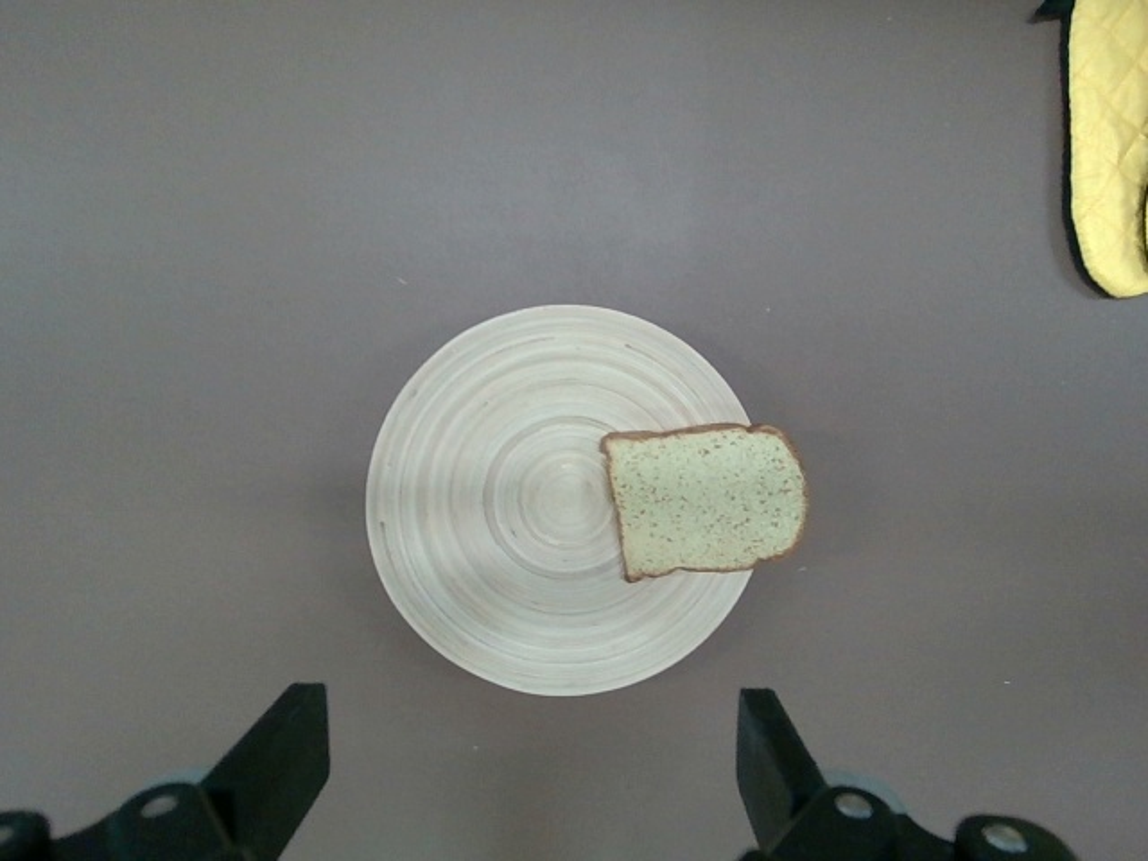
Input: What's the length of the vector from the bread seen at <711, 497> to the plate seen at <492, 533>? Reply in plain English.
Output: Straight-line distance, the bread seen at <711, 497> to the plate seen at <492, 533>: 172mm.
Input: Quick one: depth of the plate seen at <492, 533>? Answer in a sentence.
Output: The plate seen at <492, 533> has a depth from the camera of 546mm.
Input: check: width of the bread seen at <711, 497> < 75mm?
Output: no
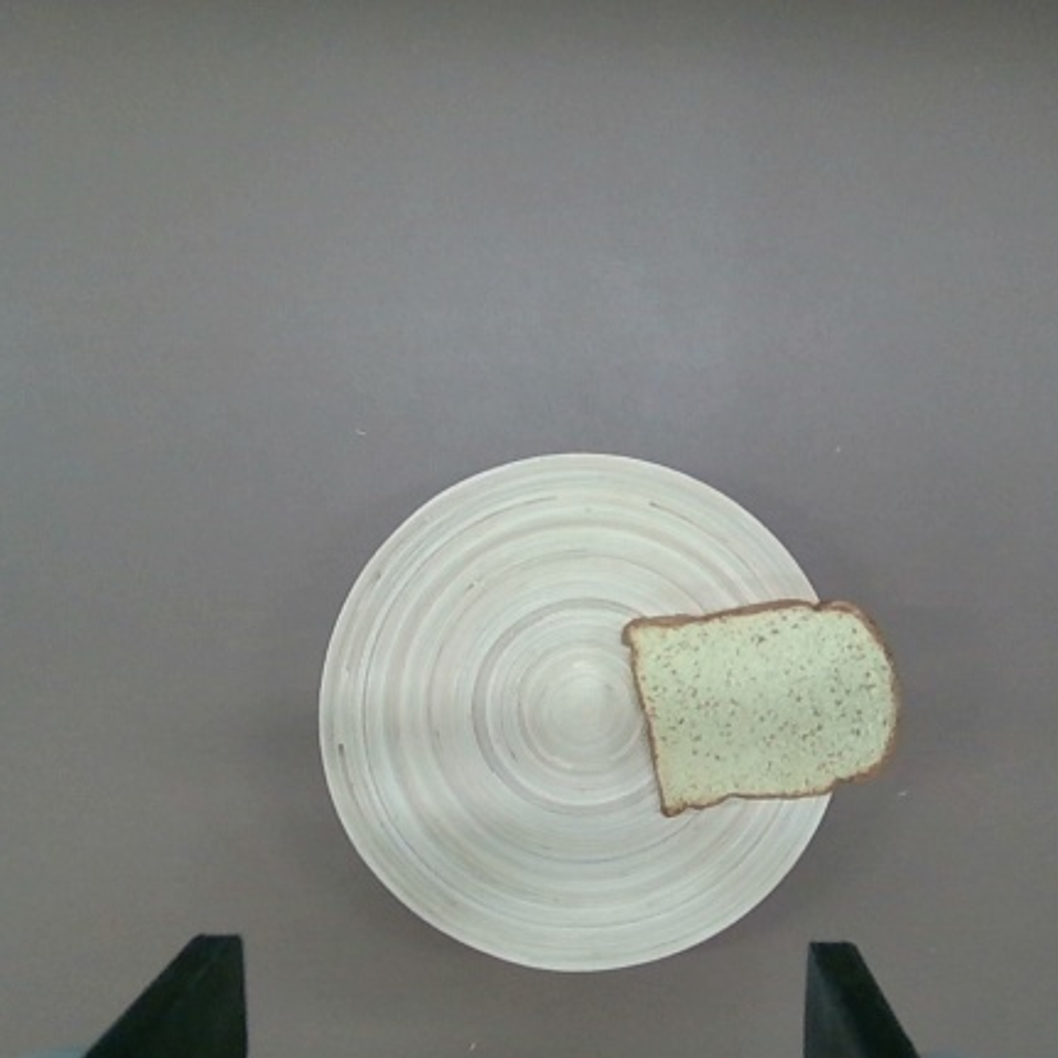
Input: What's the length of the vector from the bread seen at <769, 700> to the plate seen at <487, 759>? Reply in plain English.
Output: Straight-line distance, the bread seen at <769, 700> to the plate seen at <487, 759>: 171mm.
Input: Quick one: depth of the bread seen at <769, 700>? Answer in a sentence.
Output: The bread seen at <769, 700> has a depth from the camera of 527mm.
